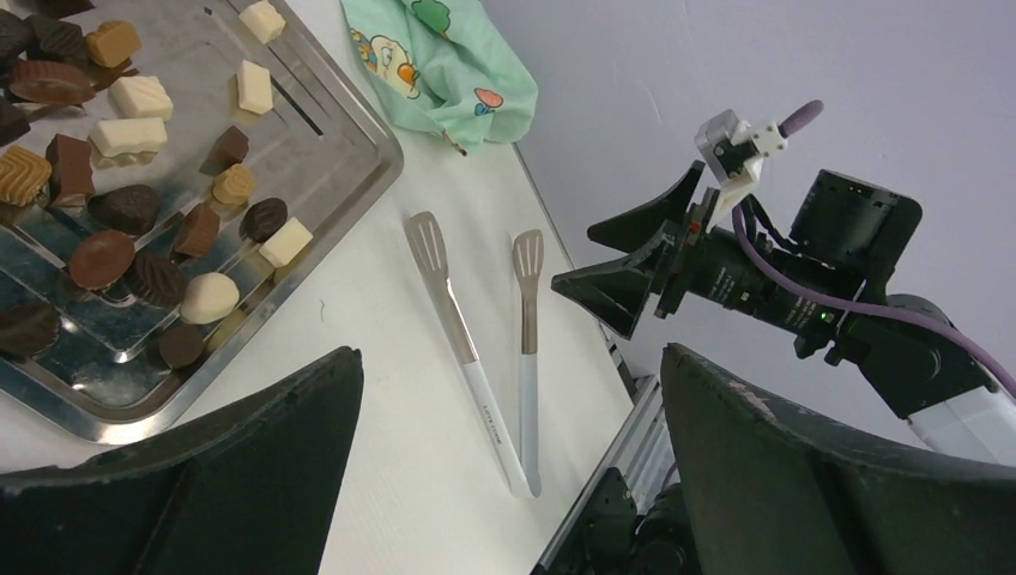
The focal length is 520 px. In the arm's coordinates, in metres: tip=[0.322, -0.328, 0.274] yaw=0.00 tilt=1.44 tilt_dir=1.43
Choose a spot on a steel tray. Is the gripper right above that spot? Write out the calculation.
Steel tray: pixel (96, 383)
Going straight down, the gripper lands at: (191, 463)
Gap right in the picture ≈ -0.059 m
Gap up in the picture ≈ 0.034 m
Picture right, in the arm's axes = (cos(yaw), sin(yaw)) = (cos(0.00), sin(0.00)) = (1.000, 0.000)
Picture up, in the arm's axes = (-sin(yaw), cos(yaw)) = (0.000, 1.000)
Move = gap right · picture right + gap up · picture up = -0.059 · (1.000, 0.000) + 0.034 · (0.000, 1.000) = (-0.059, 0.034) m
Target = tip + move = (0.322, -0.328) + (-0.059, 0.034) = (0.263, -0.294) m
Distance to move = √((-0.059)² + 0.034²) = 0.068 m
Lined up (within 0.02 m)? 0.068 ≥ 0.02, so no
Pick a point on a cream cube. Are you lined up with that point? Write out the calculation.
Cream cube: pixel (252, 74)
Going straight down, the gripper lands at: (191, 463)
Gap right in the picture ≈ -0.043 m (measured parallel to the ground, though from here the point appears right of the landing spot)
Gap up in the picture ≈ 0.277 m
Picture right, in the arm's axes = (cos(yaw), sin(yaw)) = (cos(0.00), sin(0.00)) = (1.000, 0.000)
Picture up, in the arm's axes = (-sin(yaw), cos(yaw)) = (0.000, 1.000)
Move = gap right · picture right + gap up · picture up = -0.043 · (1.000, 0.000) + 0.277 · (0.000, 1.000) = (-0.043, 0.277) m
Target = tip + move = (0.322, -0.328) + (-0.043, 0.277) = (0.279, -0.051) m
Distance to move = √((-0.043)² + 0.277²) = 0.280 m
Lined up (within 0.02 m)? 0.280 ≥ 0.02, so no
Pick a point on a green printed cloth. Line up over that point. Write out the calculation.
Green printed cloth: pixel (453, 83)
Going straight down, the gripper lands at: (191, 463)
Gap right in the picture ≈ 0.122 m
Gap up in the picture ≈ 0.382 m
Picture right, in the arm's axes = (cos(yaw), sin(yaw)) = (cos(0.00), sin(0.00)) = (1.000, 0.000)
Picture up, in the arm's axes = (-sin(yaw), cos(yaw)) = (0.000, 1.000)
Move = gap right · picture right + gap up · picture up = 0.122 · (1.000, 0.000) + 0.382 · (0.000, 1.000) = (0.122, 0.382) m
Target = tip + move = (0.322, -0.328) + (0.122, 0.382) = (0.444, 0.054) m
Distance to move = √(0.122² + 0.382²) = 0.401 m
Lined up before moving (within 0.02 m)? 0.401 ≥ 0.02, so no
